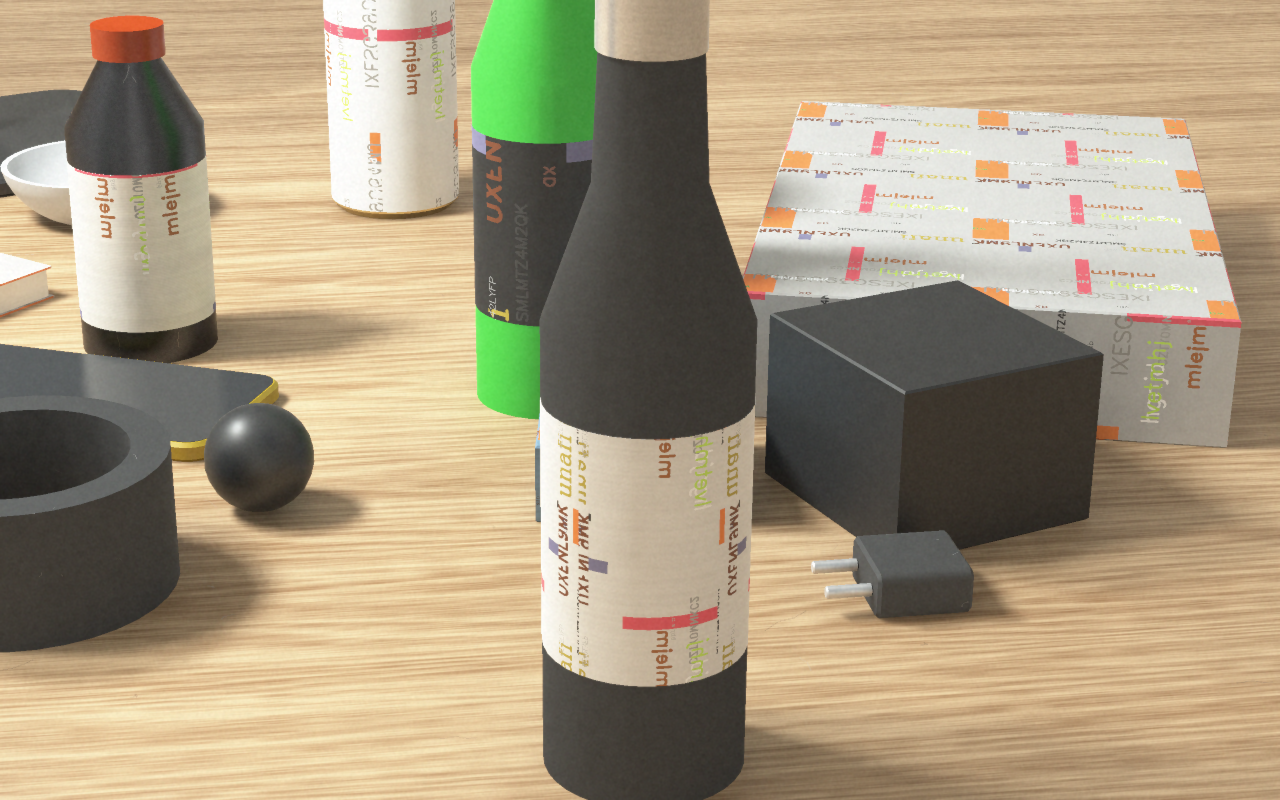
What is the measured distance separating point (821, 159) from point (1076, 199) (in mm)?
126

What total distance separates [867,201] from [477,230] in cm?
20.0

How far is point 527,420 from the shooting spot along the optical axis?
36.13 inches

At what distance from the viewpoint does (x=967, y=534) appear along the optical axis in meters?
0.809

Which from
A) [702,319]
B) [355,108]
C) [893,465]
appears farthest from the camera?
[355,108]

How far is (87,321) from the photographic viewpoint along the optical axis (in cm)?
97.4

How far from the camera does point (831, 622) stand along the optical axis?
0.758 meters

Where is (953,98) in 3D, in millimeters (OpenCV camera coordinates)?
(193, -186, 1401)

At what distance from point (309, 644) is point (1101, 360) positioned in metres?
0.296

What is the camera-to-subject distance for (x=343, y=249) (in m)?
1.117

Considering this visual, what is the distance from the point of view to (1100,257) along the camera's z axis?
0.946 meters

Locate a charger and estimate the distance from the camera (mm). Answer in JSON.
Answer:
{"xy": [904, 574], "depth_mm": 755}

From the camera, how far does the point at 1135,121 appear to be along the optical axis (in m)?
1.147

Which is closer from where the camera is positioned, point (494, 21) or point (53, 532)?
point (53, 532)

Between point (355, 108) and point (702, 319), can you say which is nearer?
point (702, 319)

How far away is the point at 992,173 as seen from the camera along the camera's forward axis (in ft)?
3.475

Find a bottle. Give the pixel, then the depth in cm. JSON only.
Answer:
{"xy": [140, 202], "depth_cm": 94.3}

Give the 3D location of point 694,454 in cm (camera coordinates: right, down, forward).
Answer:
(1.5, 1.5, 61.2)

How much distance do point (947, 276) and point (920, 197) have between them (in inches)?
4.29
